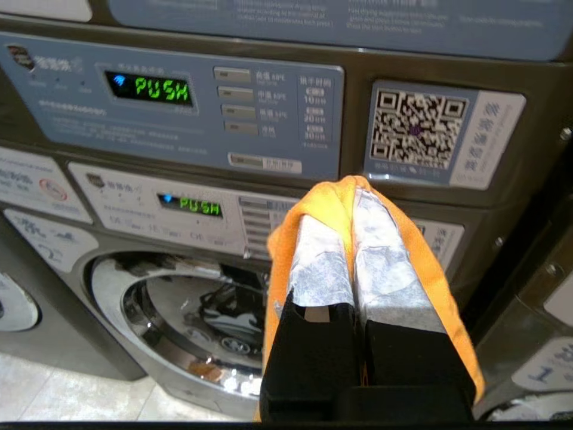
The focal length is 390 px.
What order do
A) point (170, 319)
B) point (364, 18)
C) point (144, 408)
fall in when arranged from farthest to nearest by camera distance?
point (144, 408)
point (170, 319)
point (364, 18)

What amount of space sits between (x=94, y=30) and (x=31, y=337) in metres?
1.040

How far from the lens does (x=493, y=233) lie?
1.172 feet

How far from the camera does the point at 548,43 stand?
213 mm

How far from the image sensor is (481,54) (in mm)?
226

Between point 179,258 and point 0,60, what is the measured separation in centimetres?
29.1

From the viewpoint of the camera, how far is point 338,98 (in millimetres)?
270

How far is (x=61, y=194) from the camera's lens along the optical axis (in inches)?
18.19

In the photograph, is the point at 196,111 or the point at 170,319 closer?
the point at 196,111

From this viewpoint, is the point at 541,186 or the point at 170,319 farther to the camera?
the point at 170,319

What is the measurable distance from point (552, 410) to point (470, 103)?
0.504 metres

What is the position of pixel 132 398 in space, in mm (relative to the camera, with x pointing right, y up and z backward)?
(-466, -555, -1202)

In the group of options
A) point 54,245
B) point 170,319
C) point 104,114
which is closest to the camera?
point 104,114

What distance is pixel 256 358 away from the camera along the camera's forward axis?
73.2cm

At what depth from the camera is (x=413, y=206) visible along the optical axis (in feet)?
1.109

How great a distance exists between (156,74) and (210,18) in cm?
6.7

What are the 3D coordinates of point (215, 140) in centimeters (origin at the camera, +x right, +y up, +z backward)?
(-5.8, 6.2, -32.4)

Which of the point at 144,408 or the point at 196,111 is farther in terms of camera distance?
the point at 144,408

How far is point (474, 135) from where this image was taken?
271mm

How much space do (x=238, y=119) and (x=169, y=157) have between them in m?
0.089

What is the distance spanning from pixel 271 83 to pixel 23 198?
15.62 inches

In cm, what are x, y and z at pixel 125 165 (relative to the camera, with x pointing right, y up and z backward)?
(-15.5, 4.8, -38.3)

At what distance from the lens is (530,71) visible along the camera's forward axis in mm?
228
